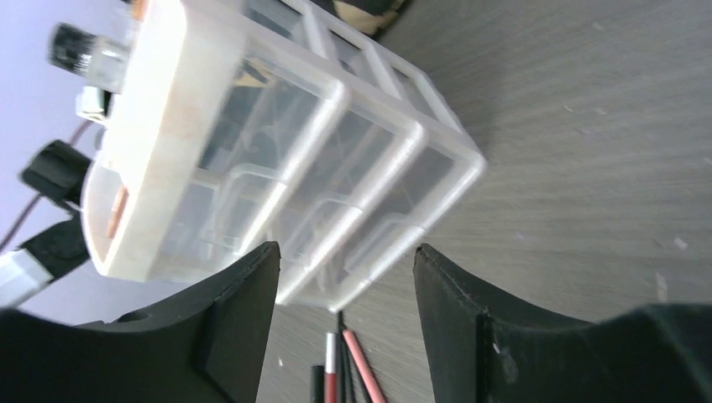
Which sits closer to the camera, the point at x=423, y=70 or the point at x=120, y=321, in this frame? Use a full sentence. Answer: Of the point at x=423, y=70 and the point at x=120, y=321, the shallower in depth is the point at x=120, y=321.
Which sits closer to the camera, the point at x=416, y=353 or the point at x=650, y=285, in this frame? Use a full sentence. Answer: Of the point at x=416, y=353 and the point at x=650, y=285, the shallower in depth is the point at x=650, y=285.
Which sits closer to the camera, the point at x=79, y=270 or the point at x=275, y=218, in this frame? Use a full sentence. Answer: Of the point at x=79, y=270 and the point at x=275, y=218, the shallower in depth is the point at x=275, y=218.
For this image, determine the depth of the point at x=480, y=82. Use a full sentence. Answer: From the lens, the point at x=480, y=82 is about 12.6 inches away.
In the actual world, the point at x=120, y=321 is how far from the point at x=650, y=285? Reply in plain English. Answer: Straight-line distance, the point at x=120, y=321 to the point at x=650, y=285: 8.8 inches.
